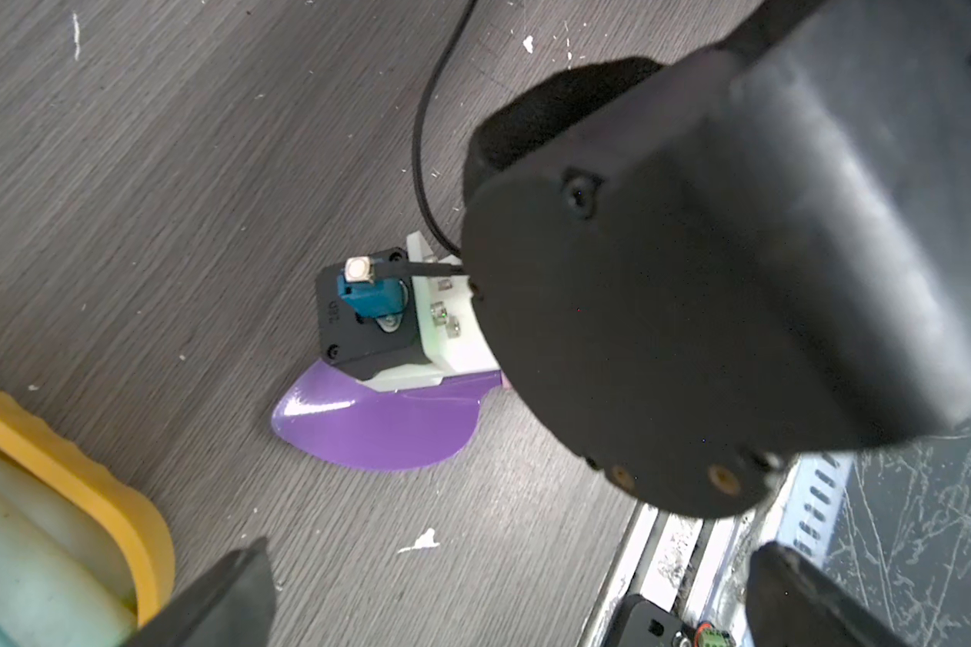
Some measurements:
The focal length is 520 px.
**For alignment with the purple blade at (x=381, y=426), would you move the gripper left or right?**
left

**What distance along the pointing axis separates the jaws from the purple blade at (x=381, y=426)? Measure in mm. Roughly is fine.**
134

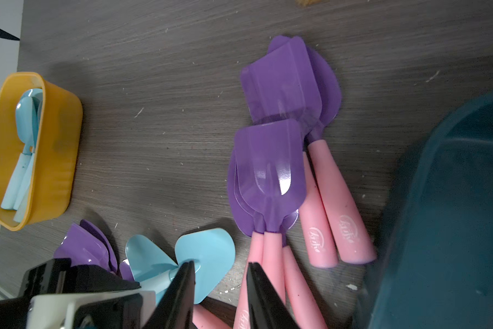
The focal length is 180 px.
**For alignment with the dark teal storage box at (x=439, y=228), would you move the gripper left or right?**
right

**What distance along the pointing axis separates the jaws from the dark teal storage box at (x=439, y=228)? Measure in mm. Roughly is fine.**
54

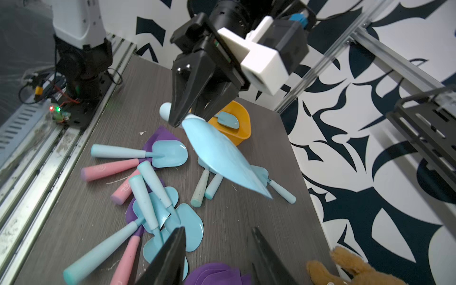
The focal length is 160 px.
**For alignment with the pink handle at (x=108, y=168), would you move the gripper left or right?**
left

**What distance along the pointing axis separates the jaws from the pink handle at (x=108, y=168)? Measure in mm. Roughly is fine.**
201

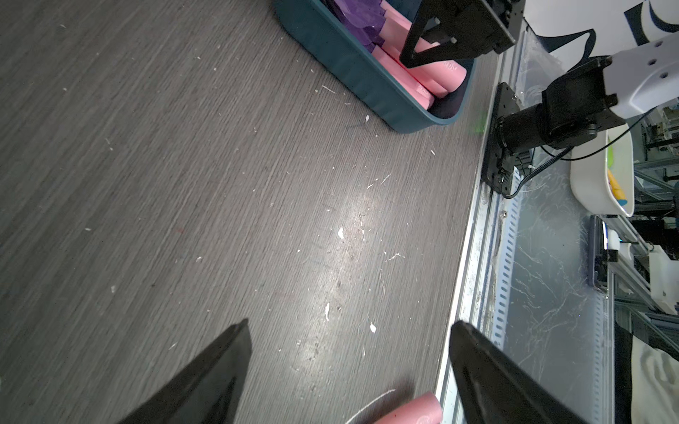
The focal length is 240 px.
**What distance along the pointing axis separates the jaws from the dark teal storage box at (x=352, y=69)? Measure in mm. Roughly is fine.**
215

